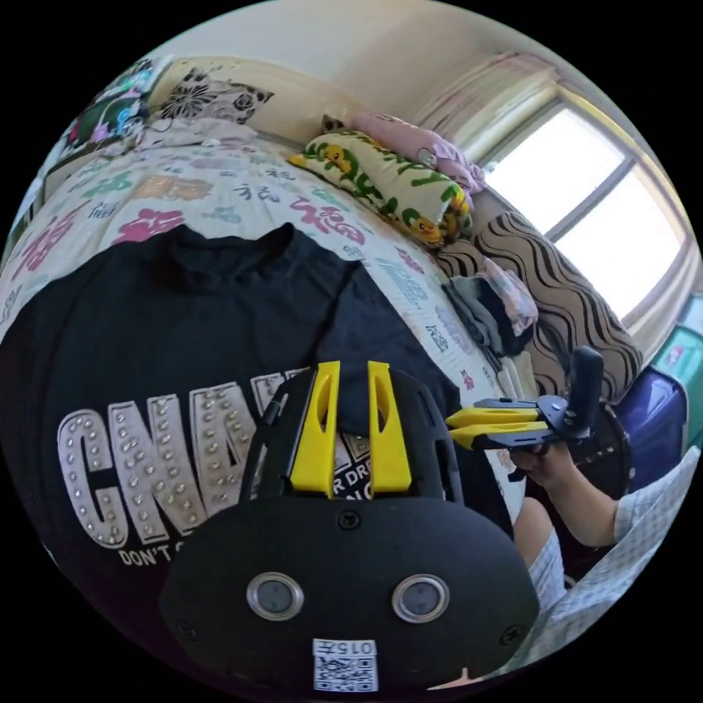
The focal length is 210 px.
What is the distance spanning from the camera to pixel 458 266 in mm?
891

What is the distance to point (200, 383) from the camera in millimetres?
148

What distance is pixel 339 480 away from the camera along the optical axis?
16.8 cm

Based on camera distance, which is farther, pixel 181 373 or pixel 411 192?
pixel 411 192

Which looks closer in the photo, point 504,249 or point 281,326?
point 281,326

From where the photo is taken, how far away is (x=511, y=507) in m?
0.304

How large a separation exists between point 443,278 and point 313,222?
66.9 centimetres

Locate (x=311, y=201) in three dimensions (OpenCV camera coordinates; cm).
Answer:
(-13.2, -46.7, 49.4)

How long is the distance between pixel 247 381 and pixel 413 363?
238mm

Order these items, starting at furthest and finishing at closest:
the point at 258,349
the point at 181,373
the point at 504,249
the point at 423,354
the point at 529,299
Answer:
the point at 504,249 > the point at 529,299 > the point at 423,354 > the point at 258,349 > the point at 181,373

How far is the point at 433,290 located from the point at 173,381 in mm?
687

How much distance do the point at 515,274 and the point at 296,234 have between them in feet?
2.981

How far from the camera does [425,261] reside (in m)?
0.826

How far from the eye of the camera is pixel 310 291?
27.0 cm

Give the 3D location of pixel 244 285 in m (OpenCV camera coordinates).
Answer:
(-0.132, -0.086, 0.213)

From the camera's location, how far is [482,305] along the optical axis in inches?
25.85

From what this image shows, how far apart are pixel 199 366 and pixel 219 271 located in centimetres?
13.1

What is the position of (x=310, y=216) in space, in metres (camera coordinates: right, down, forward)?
(-0.112, -0.346, 0.422)

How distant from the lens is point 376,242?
22.31 inches

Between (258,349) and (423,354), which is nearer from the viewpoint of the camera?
(258,349)

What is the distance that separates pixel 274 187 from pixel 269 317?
0.493 metres

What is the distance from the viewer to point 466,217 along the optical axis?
85.9cm

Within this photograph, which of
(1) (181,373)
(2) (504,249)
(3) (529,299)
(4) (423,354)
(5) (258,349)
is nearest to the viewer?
(1) (181,373)
